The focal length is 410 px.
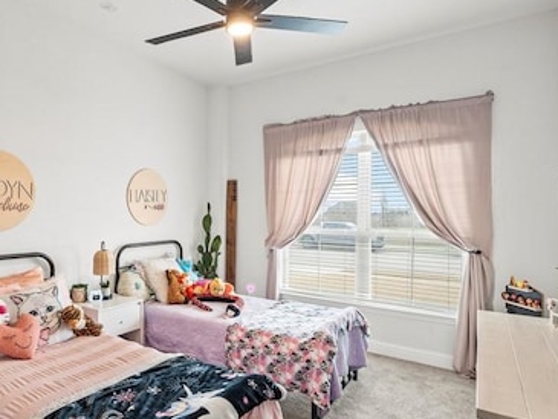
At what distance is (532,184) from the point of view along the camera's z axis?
372 cm

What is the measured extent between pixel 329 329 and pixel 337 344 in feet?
0.36

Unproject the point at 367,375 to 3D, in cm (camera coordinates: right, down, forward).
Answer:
(70, 140, 370)

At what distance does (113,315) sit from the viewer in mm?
3007

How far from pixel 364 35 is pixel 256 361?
2862 millimetres

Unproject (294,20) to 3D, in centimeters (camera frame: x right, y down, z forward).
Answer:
(6, -108, 243)

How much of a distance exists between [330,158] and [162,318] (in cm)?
228

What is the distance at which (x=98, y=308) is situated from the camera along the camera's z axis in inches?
114

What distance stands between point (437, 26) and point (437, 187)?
134cm

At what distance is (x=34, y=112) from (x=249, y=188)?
2524 millimetres

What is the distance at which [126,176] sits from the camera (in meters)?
3.72

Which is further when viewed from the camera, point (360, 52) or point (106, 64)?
point (360, 52)

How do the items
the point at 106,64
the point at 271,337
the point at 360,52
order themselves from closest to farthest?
the point at 271,337 < the point at 106,64 < the point at 360,52

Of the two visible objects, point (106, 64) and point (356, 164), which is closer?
point (106, 64)

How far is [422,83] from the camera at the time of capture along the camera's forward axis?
4.02 m

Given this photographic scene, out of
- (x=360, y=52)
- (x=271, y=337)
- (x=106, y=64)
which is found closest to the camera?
(x=271, y=337)

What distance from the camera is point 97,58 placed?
11.1 ft

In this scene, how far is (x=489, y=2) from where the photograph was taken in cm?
342

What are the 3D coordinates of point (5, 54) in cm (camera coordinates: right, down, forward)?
(-195, -111, 263)

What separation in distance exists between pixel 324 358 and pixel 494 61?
9.15 feet

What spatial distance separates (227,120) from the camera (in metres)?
4.91

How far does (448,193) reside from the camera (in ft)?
12.9
